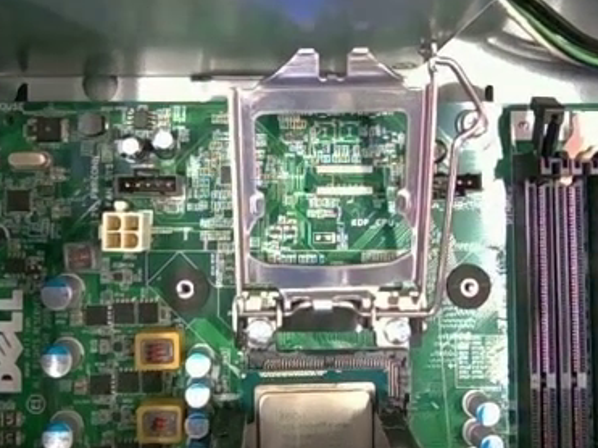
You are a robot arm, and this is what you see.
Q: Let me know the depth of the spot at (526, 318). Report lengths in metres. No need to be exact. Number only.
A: 0.17
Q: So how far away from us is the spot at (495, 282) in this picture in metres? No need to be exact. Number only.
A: 0.17
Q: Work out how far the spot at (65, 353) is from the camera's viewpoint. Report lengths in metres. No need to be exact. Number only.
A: 0.16
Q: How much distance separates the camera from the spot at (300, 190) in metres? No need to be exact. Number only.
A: 0.17
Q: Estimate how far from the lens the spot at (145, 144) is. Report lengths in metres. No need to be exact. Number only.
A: 0.17
